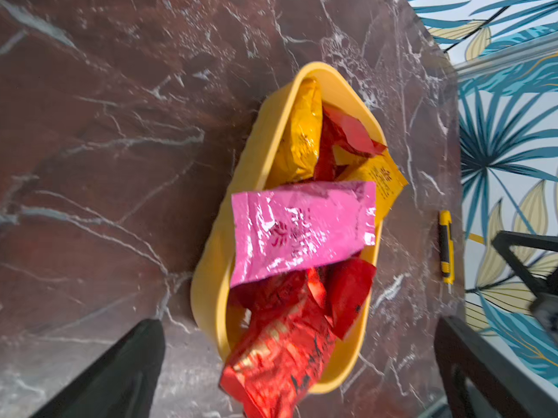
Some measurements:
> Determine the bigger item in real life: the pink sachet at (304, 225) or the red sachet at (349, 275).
pink sachet
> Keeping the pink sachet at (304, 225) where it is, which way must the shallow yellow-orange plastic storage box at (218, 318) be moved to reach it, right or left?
right
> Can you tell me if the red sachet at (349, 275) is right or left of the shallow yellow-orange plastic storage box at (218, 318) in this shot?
right
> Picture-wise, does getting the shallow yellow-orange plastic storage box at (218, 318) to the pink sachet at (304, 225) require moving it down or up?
up
